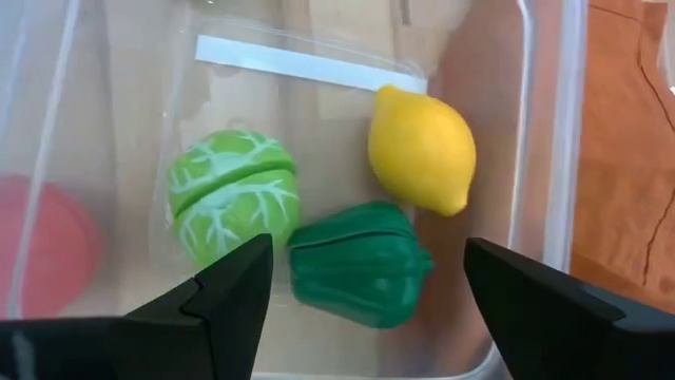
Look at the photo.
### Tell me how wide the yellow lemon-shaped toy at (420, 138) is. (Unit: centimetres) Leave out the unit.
4.5

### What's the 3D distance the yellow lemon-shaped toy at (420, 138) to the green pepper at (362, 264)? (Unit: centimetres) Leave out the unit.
5.4

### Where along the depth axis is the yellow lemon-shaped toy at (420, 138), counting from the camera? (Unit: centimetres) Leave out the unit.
13.6

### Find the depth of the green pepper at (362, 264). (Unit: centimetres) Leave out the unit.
12.5

